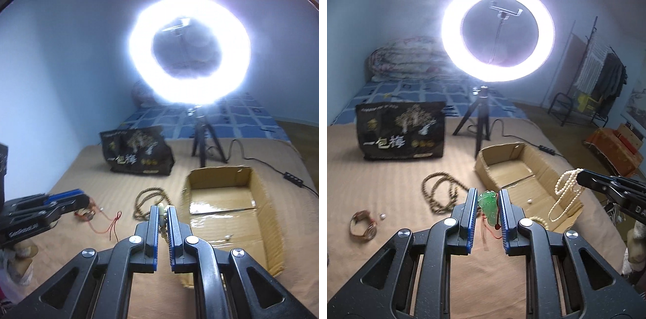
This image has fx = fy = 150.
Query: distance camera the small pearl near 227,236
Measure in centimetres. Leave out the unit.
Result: 25.3
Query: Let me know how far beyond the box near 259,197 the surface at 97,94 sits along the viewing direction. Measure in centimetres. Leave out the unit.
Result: 53.9
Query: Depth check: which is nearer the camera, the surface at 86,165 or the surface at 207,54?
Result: surface at 207,54
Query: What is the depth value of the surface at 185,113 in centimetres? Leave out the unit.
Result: 92.4
